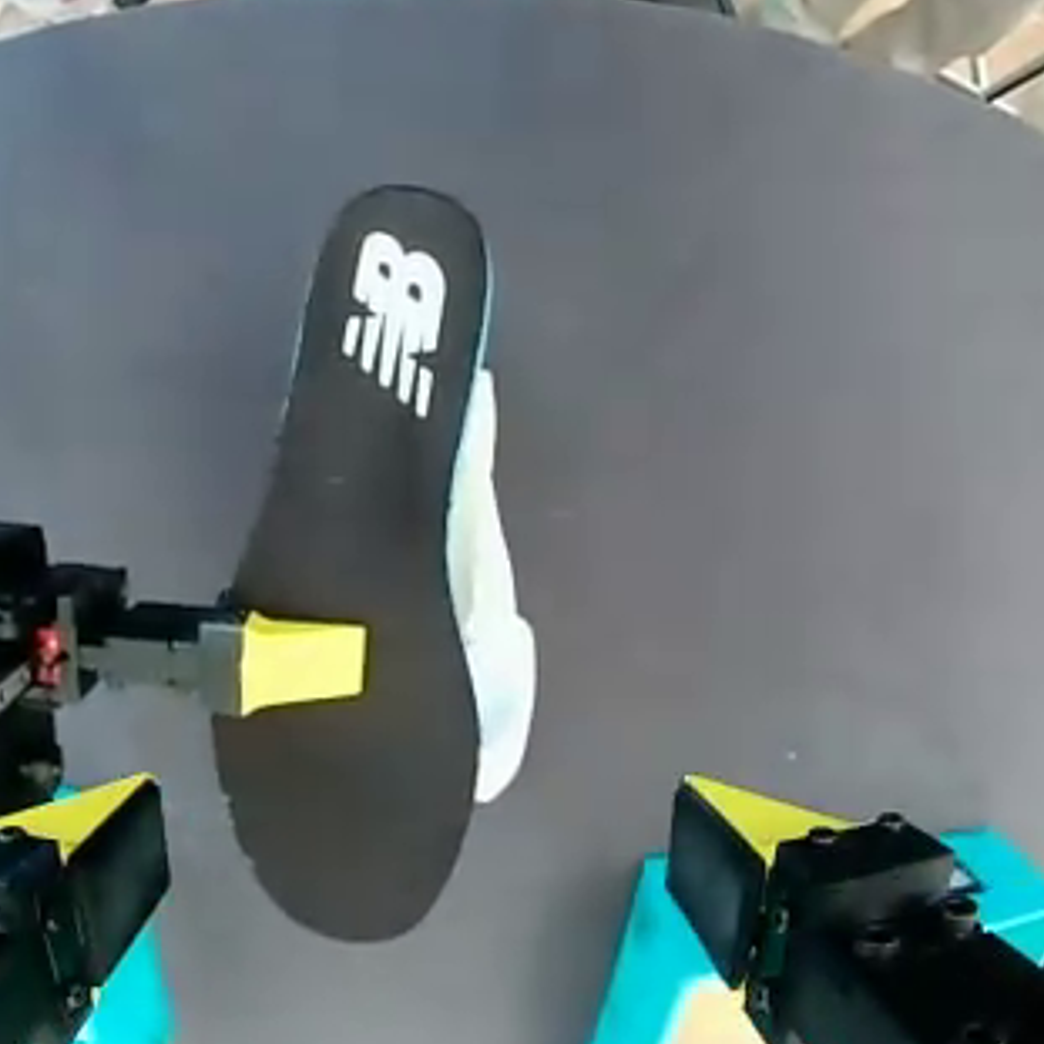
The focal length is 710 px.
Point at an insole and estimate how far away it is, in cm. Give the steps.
Position in the image: (367, 572)
Endpoints: (239, 561), (447, 565)
Span in the image = sqrt((447 - 239)**2 + (565 - 561)**2) = 208 px
Actual span ~ 6.5 cm
Distance = focal length * actual span / span in the image = 710 * 6.5 / 208 = 22.2 cm
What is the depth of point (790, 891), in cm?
6.1
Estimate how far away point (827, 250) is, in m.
0.420
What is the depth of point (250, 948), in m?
0.522
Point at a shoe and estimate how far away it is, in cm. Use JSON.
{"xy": [505, 609], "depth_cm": 39.1}
